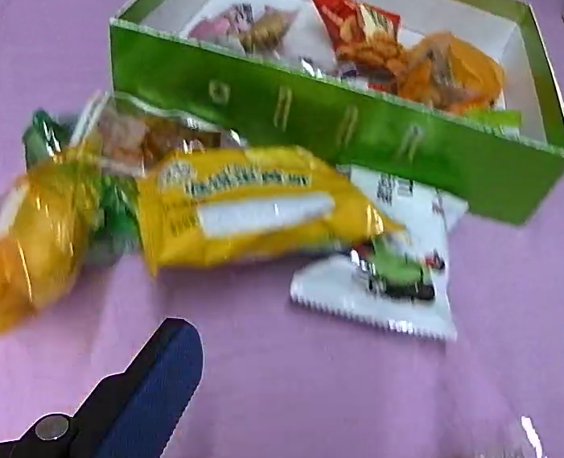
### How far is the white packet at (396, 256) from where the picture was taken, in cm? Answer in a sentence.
The camera sees the white packet at (396, 256) at a depth of 22.6 centimetres.

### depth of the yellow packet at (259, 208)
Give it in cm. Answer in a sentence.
From the lens, the yellow packet at (259, 208) is about 20.1 centimetres away.

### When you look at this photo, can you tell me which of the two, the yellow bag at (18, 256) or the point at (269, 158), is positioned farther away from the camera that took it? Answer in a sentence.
Comparing the yellow bag at (18, 256) with the point at (269, 158), the object at greater depth is the point at (269, 158).

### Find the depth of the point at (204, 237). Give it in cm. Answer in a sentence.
The distance from the camera to the point at (204, 237) is 19.0 centimetres.

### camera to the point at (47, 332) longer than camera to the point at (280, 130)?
Nope.

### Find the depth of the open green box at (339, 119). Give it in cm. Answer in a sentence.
In camera coordinates, the open green box at (339, 119) has a depth of 25.7 centimetres.

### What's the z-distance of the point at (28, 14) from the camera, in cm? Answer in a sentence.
In camera coordinates, the point at (28, 14) has a depth of 34.9 centimetres.

